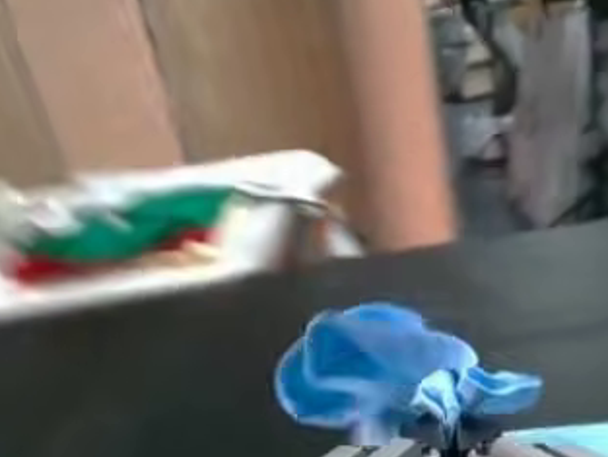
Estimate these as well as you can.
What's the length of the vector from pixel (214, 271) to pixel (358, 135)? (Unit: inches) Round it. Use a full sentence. In the real scene, pixel (214, 271) and pixel (358, 135) are separated by 52 inches, point to point.
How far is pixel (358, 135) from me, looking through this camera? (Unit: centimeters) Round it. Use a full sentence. The z-distance from the camera to pixel (358, 135) is 196 centimeters.
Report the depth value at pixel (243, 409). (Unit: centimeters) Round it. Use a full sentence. The estimated depth of pixel (243, 409) from the camera is 43 centimeters.
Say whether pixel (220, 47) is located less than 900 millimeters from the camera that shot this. No.
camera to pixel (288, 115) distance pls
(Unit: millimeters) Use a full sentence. The estimated depth of pixel (288, 115) from the camera is 1868 millimeters.
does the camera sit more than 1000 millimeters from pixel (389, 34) Yes.
